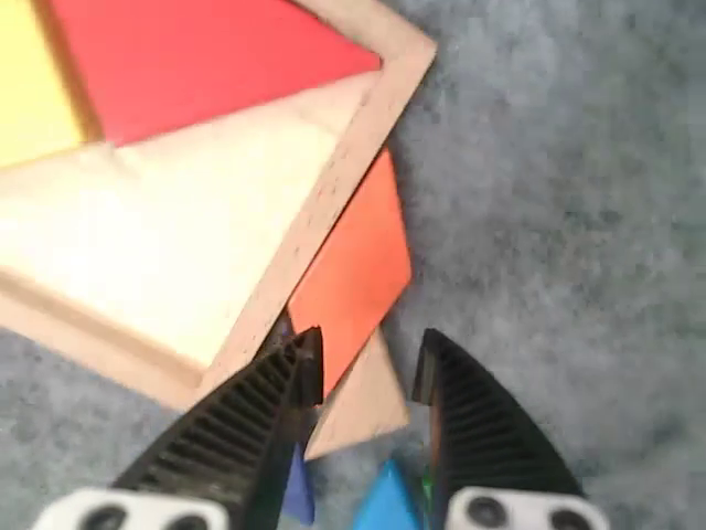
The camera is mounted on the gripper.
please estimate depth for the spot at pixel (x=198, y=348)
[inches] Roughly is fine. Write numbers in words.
Six inches

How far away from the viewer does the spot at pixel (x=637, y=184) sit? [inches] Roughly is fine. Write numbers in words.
Five inches

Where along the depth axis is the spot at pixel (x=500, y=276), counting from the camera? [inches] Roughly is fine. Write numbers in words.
Six inches

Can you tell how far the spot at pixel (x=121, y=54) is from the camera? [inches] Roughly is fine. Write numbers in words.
Five inches

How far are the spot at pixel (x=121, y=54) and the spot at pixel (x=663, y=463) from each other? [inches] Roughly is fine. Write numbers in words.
Eight inches

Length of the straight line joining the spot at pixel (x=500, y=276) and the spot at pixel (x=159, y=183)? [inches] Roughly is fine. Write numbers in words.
Four inches

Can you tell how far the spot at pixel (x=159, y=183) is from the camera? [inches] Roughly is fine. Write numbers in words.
Five inches

